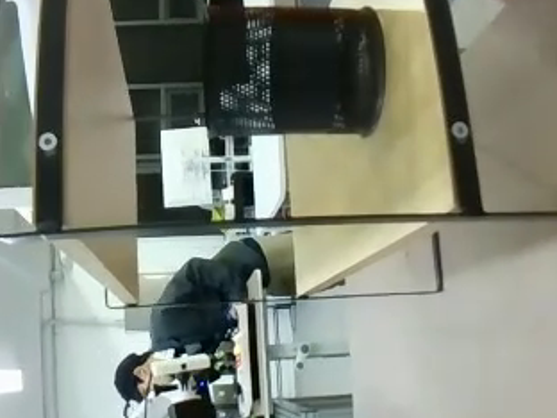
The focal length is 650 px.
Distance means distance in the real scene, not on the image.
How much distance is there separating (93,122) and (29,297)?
504.5cm

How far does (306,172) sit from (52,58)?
0.36 metres

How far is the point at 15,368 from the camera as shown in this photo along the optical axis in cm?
439.1

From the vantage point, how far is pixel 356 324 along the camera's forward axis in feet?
3.39

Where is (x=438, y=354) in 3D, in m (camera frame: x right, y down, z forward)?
(0.181, 0.160, 0.696)

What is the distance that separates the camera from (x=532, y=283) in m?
0.49

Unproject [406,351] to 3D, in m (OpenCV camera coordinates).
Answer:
(0.163, 0.178, 0.794)

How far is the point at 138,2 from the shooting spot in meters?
5.42

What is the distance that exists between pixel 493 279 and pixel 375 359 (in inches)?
15.65

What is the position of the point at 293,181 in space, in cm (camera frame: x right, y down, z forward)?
(1.6, -2.9, 67.0)

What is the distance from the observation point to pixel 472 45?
0.59 metres

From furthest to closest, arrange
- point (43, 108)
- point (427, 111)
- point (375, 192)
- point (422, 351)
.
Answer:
1. point (422, 351)
2. point (375, 192)
3. point (427, 111)
4. point (43, 108)

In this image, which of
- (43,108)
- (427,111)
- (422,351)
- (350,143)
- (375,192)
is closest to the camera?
(43,108)

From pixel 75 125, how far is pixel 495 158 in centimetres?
39.8

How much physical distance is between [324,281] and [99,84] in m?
0.28

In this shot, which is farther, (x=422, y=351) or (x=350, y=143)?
(x=422, y=351)

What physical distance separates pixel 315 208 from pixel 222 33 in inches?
10.32

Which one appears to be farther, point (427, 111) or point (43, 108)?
point (427, 111)

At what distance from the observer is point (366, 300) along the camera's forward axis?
0.97 m

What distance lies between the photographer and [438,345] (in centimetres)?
69.6

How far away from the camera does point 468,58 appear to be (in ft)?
1.97

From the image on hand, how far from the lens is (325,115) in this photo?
13.83 inches
